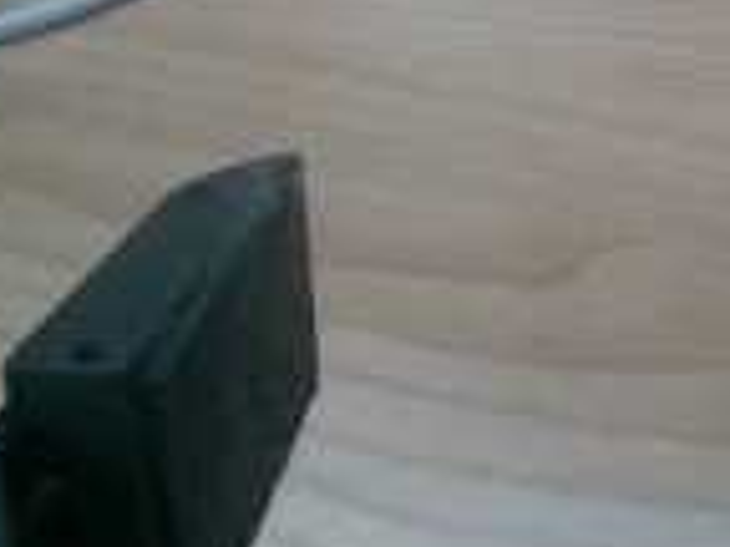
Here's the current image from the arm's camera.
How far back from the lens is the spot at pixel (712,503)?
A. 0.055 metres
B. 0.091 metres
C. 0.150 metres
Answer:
C.
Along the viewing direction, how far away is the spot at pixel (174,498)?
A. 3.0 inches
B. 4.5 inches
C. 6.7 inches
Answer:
A.
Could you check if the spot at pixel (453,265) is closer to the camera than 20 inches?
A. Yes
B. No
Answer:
A.
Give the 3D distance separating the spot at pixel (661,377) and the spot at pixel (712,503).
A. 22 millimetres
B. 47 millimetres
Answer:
A.
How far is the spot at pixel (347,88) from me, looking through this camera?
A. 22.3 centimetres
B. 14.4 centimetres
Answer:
A.
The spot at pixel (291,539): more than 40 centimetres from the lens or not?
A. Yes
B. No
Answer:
B.
